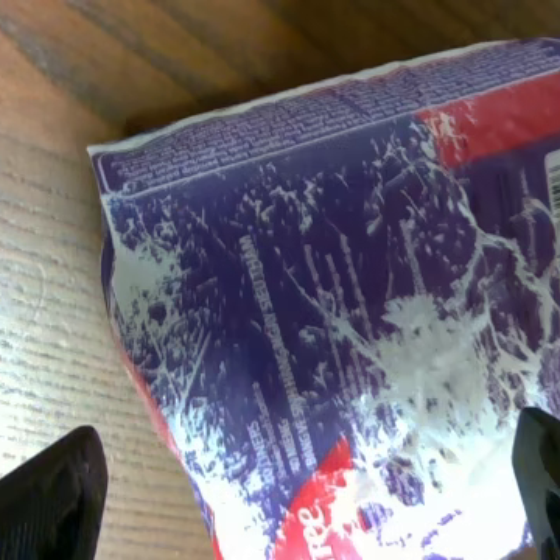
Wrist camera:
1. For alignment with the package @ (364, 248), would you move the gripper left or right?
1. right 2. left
1
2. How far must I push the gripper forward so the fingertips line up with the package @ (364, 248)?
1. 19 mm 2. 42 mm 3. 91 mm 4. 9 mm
1
